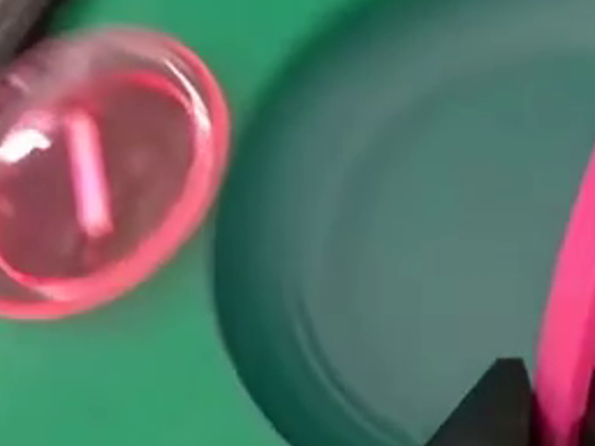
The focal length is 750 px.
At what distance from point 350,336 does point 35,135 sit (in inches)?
8.95

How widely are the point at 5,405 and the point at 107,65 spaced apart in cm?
18.1

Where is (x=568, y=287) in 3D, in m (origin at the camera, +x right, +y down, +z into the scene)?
(0.031, 0.007, 0.083)

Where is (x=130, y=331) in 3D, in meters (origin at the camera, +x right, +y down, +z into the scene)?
(-0.073, 0.050, 0.365)

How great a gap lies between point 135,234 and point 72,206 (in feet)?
0.14

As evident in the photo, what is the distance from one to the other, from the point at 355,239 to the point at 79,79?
203mm

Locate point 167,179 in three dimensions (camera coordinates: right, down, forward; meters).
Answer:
(-0.061, -0.021, 0.394)

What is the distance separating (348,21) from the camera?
331 mm

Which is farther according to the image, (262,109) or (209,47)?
(209,47)

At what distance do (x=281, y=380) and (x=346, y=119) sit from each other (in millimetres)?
115

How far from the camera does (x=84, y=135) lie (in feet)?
1.40

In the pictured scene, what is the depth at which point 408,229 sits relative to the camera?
0.31 meters

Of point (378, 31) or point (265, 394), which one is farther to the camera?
point (378, 31)

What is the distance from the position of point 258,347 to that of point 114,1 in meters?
0.27

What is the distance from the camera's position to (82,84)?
43.8 centimetres

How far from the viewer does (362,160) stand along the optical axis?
324 mm

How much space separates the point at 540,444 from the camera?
0.275 feet

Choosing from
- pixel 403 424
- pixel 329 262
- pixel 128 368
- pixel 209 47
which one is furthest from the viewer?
pixel 209 47

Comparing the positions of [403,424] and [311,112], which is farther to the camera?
[311,112]

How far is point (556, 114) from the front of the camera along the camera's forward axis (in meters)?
0.30

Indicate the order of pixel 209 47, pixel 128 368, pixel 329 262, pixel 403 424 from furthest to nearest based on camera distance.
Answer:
pixel 209 47 > pixel 128 368 > pixel 329 262 > pixel 403 424

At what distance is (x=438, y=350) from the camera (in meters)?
0.28

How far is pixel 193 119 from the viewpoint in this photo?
0.41 m
